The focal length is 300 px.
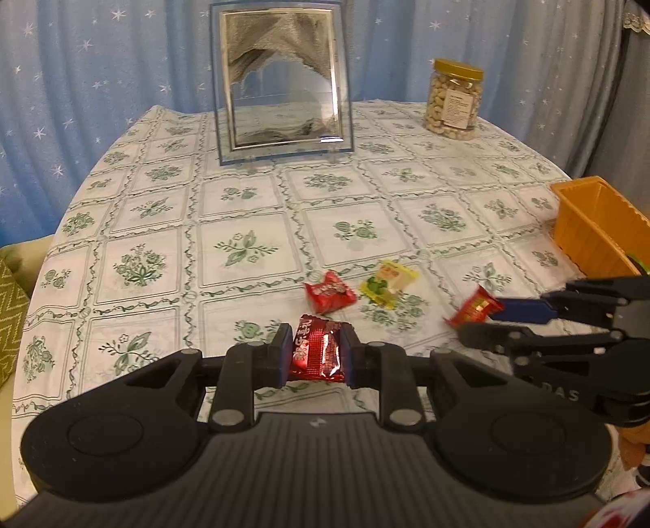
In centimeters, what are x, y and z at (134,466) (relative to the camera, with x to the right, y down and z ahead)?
(-3.4, 3.9, 3.9)

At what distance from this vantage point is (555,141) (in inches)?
37.03

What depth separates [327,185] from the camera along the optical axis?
0.33 metres

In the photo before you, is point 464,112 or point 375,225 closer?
point 375,225

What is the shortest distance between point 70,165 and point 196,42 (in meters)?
0.42

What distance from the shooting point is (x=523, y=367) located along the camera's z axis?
11.3 centimetres

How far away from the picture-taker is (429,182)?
0.35 metres

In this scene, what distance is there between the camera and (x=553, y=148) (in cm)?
96.1

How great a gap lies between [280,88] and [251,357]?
337mm

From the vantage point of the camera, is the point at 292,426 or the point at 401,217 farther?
the point at 401,217

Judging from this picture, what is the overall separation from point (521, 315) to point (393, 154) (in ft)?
0.98

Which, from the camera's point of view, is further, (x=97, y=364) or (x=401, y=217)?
(x=401, y=217)

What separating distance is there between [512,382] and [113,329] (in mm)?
245

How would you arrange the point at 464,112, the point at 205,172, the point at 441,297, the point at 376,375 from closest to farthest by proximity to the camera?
1. the point at 376,375
2. the point at 441,297
3. the point at 205,172
4. the point at 464,112

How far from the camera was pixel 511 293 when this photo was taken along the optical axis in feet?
0.76

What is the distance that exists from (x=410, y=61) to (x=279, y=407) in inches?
30.98

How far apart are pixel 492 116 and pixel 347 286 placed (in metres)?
0.97

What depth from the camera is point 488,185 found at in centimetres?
35.9

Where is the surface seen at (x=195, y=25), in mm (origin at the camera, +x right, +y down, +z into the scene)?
(-248, -470, 447)

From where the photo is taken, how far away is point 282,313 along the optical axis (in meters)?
0.21

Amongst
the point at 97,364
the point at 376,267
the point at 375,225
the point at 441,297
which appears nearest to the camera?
the point at 97,364

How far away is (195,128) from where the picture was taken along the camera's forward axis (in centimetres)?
46.7

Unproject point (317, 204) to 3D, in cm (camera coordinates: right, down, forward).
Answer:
(0.0, -5.3, 30.4)
